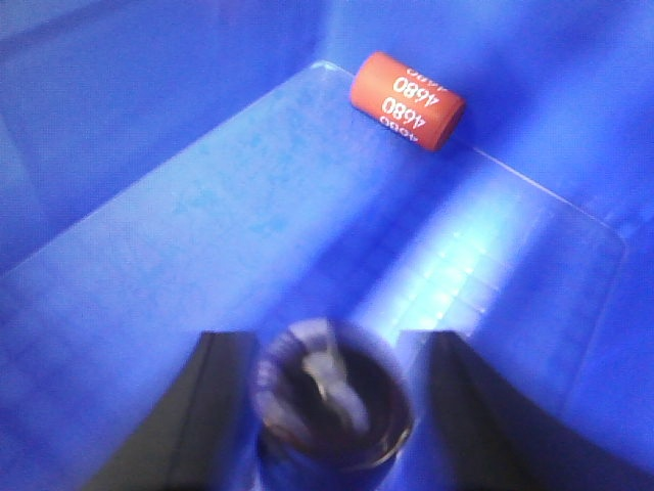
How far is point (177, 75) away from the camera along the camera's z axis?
29.7cm

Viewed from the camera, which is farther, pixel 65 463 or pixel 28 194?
pixel 28 194

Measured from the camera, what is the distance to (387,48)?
389 millimetres

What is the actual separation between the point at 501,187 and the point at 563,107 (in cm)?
7.2

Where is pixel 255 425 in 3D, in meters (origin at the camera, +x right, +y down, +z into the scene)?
(-0.013, 0.036, 0.094)

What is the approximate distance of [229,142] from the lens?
14.29 inches

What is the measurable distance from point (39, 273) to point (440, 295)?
23.6 cm

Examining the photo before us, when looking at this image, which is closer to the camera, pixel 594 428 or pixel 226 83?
pixel 594 428

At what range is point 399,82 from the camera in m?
0.388

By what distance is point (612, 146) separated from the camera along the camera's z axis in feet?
1.125

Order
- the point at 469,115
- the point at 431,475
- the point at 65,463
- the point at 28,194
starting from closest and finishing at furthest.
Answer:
1. the point at 431,475
2. the point at 65,463
3. the point at 28,194
4. the point at 469,115

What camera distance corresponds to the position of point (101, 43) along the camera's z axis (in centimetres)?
24.2

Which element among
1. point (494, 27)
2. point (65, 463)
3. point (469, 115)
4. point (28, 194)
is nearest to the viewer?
point (65, 463)

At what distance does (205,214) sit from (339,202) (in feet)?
0.299

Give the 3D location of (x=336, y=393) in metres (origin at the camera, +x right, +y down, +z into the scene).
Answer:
(0.002, 0.031, 0.095)

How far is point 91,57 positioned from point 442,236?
23.7cm

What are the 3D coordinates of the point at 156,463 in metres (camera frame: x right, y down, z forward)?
(-0.023, 0.032, 0.068)

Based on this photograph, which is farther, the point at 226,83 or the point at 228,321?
the point at 226,83

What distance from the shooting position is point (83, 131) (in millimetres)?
266

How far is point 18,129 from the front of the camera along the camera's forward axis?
0.235 m

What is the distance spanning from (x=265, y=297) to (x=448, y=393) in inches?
8.84

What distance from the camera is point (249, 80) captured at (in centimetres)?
36.4

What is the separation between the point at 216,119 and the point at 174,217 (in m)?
0.080
